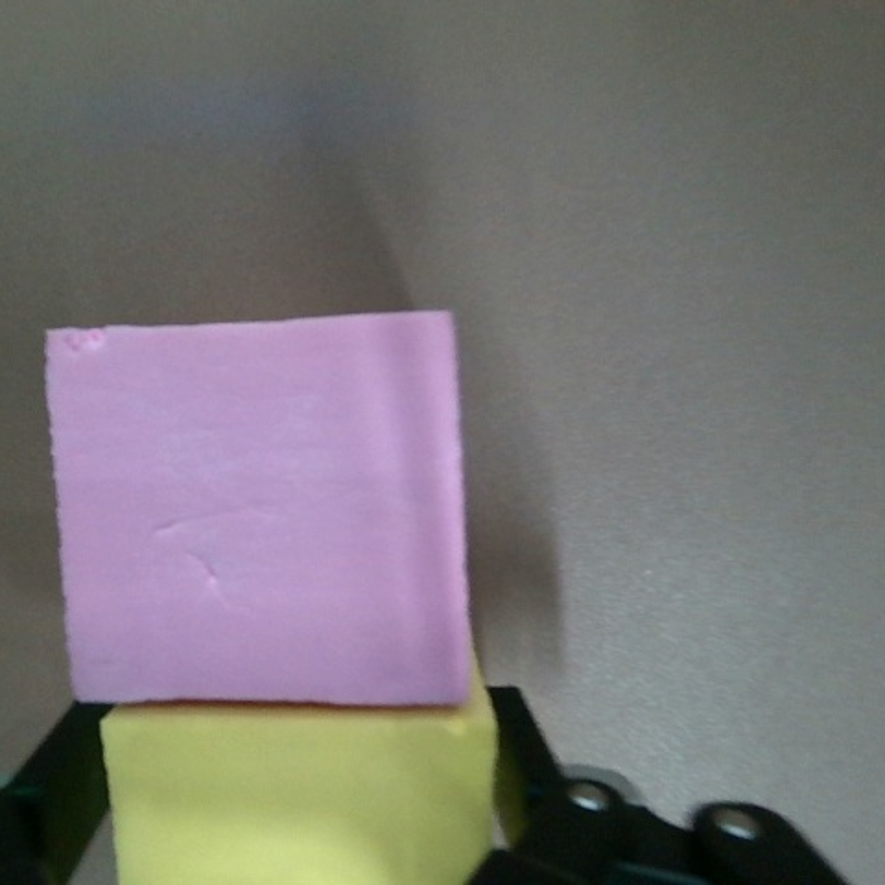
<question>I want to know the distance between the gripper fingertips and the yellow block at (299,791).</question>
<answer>Approximately 5.2 centimetres.</answer>
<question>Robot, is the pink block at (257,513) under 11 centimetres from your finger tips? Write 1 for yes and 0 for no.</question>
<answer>1</answer>
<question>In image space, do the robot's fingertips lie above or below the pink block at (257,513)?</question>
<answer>Below.</answer>
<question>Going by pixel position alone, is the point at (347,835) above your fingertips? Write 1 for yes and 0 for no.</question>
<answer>0.</answer>
